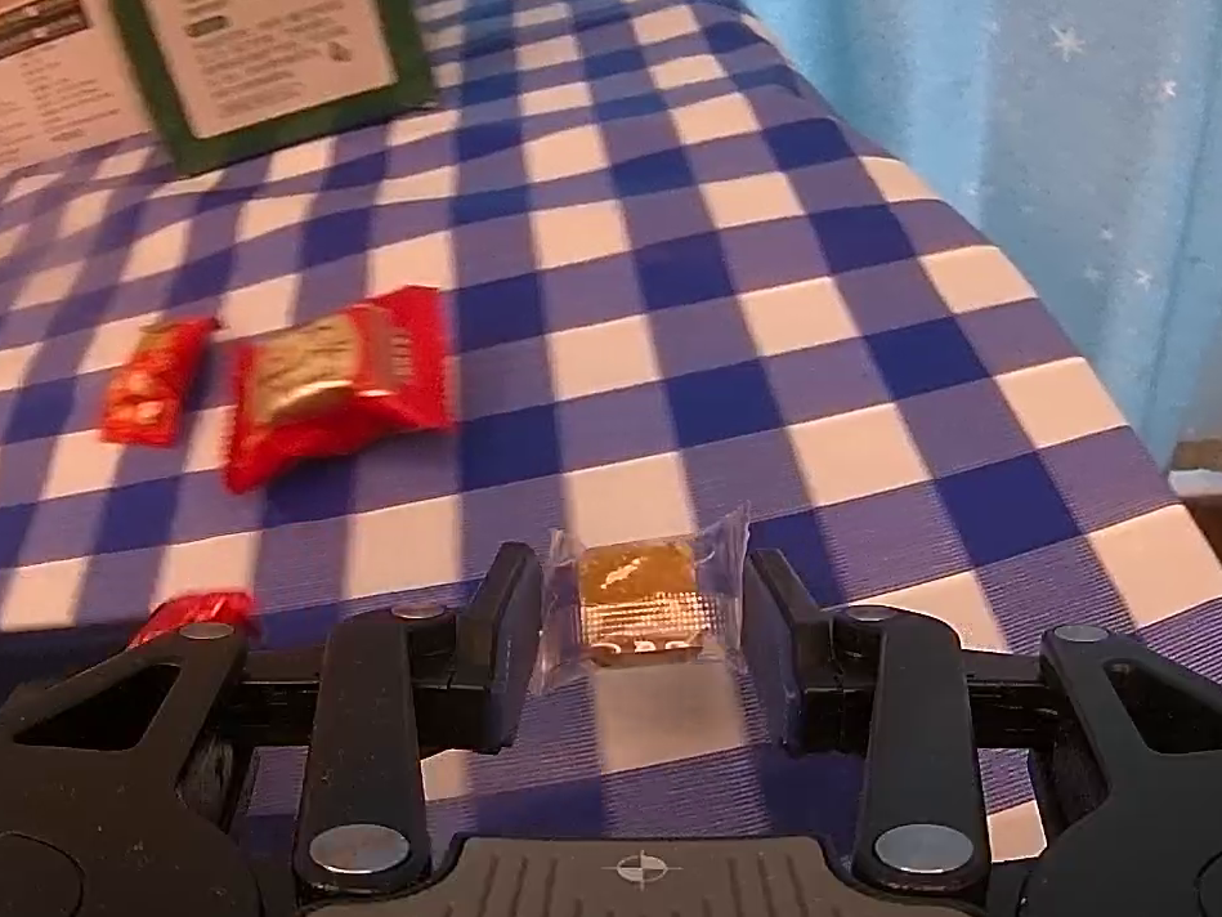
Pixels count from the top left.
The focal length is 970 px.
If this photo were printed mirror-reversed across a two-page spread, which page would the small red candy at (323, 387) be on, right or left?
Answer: right
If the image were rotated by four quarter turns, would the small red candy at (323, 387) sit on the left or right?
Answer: left
